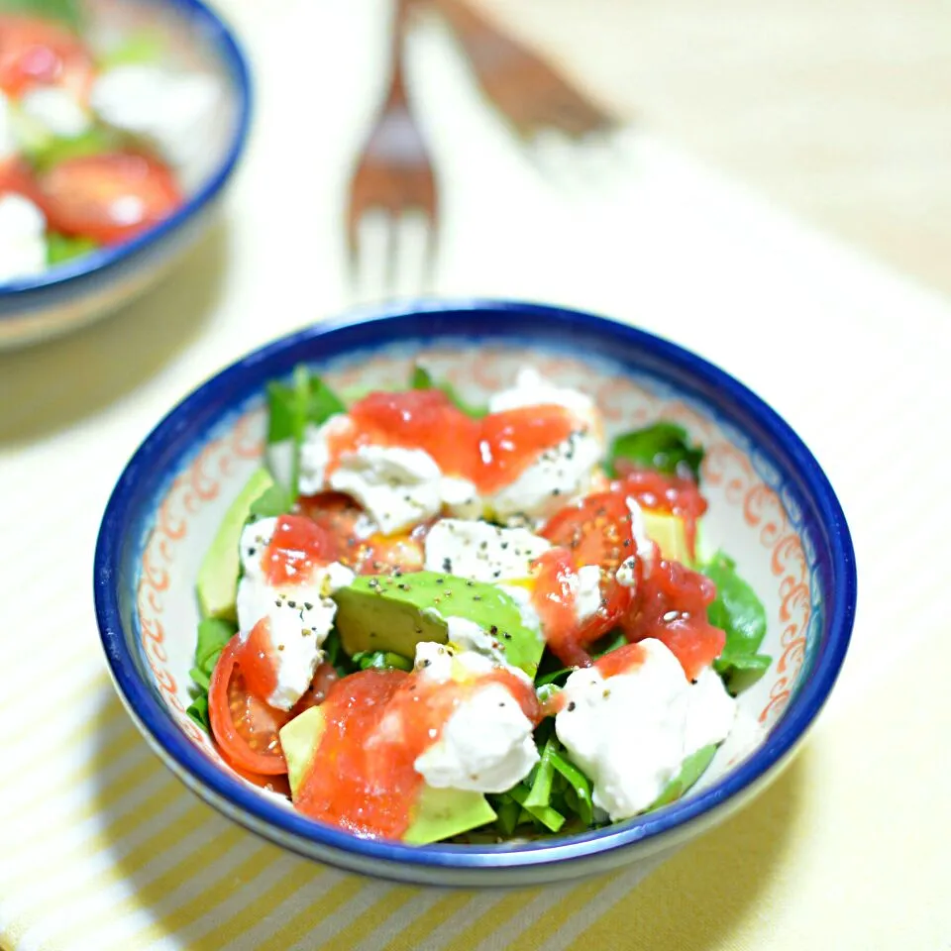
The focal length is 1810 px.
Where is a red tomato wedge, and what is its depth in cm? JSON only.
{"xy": [588, 546], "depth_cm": 33.9}
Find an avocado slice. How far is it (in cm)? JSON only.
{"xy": [425, 809], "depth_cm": 30.6}
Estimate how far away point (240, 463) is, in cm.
36.9
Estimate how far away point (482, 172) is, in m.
0.494
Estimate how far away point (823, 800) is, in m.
0.345
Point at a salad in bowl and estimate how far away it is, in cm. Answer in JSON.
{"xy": [475, 592], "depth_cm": 32.7}
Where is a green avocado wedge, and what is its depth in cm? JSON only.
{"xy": [429, 615], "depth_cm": 32.1}
